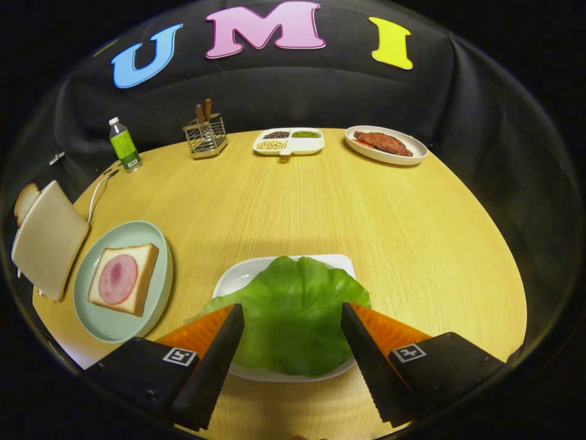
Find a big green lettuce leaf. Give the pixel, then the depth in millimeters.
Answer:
(292, 315), 143 millimeters

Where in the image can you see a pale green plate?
[149, 236]

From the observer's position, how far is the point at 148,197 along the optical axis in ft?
1.126

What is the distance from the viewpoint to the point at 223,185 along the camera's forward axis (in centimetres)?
34.6

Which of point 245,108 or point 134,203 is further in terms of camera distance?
point 245,108

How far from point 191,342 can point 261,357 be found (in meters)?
0.066

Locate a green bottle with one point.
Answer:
[125,145]

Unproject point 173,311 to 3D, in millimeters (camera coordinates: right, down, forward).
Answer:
(-130, 111, 166)

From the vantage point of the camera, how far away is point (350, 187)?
0.315 m

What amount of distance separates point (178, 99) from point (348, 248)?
28.57 inches

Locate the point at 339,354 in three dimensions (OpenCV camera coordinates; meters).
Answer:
(0.035, 0.117, 0.116)

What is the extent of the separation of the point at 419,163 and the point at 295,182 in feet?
0.960

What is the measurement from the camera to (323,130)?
0.524 metres

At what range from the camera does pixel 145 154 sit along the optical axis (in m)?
0.559

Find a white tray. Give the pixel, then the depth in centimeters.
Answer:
[235,282], 19.1 centimeters

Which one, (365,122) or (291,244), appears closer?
(291,244)

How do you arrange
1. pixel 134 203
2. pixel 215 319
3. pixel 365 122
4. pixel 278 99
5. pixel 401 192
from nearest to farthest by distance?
pixel 215 319
pixel 401 192
pixel 134 203
pixel 278 99
pixel 365 122

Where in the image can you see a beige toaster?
(48, 238)

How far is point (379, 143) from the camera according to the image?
1.283 ft

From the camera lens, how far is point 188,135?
393mm

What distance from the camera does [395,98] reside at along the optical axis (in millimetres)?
499

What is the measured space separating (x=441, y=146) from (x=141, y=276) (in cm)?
98.2
